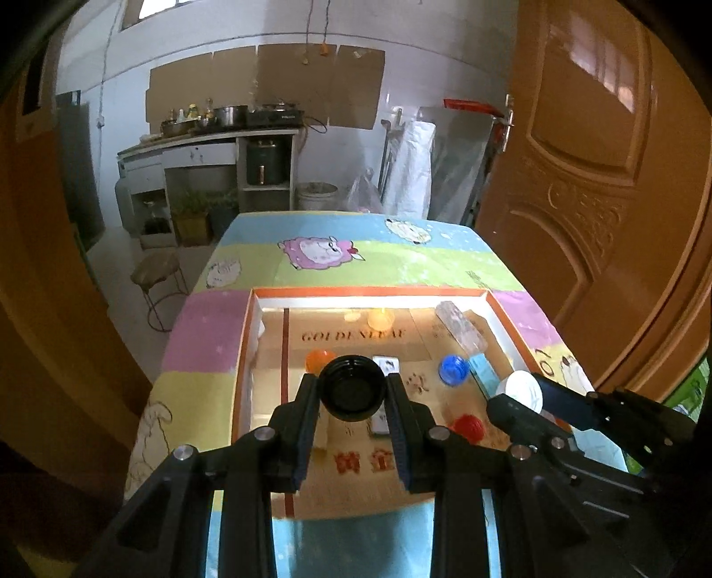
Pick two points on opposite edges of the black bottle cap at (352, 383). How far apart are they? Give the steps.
Physical span ≈ 3.1 cm
Edge pixels: (352, 355), (352, 422)
Span in the image = 422 − 355 = 67 px
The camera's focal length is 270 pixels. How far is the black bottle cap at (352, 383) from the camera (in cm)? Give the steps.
Distance from the camera = focal length × physical span / span in the image = 270 × 3.1 / 67 = 12.5 cm
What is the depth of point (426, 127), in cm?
107.4
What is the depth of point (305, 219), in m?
0.51
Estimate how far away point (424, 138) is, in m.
1.11
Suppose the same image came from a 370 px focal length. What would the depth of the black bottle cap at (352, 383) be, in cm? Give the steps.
Distance from the camera = focal length × physical span / span in the image = 370 × 3.1 / 67 = 17.1 cm
